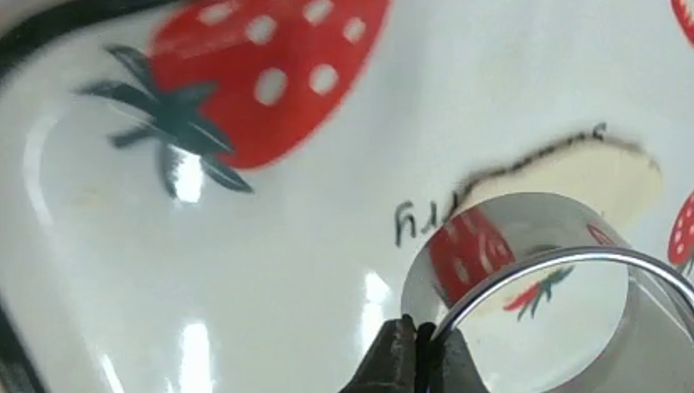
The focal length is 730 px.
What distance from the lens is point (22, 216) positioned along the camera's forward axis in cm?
18.0

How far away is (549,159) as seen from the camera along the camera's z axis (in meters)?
0.28

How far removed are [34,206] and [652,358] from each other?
0.15m

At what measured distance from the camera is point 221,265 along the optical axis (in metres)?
0.22

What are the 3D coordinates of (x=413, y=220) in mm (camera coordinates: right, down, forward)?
(24, 9, 256)

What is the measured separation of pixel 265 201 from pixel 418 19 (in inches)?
2.75

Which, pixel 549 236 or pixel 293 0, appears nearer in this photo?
pixel 549 236

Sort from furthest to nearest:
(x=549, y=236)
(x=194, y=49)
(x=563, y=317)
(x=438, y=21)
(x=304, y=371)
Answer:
(x=563, y=317)
(x=304, y=371)
(x=438, y=21)
(x=194, y=49)
(x=549, y=236)

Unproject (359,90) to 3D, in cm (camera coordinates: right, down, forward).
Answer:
(0.4, -3.1, 21.7)

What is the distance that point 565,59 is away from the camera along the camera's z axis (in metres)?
0.26

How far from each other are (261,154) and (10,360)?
0.273 feet

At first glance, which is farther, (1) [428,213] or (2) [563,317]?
(2) [563,317]

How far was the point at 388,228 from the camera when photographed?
25.1 cm

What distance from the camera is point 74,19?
165 mm

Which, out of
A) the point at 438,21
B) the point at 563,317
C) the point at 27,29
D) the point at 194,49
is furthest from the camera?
the point at 563,317

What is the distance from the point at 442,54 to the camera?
0.23 metres

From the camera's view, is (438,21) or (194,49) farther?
(438,21)

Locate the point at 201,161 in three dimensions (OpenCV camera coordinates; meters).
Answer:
(-0.038, -0.009, 0.198)

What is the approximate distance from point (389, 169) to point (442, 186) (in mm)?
27

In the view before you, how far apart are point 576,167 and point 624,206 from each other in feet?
0.17

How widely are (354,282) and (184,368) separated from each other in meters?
0.06

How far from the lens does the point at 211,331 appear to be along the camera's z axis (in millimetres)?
226

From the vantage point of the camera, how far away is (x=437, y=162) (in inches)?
9.82
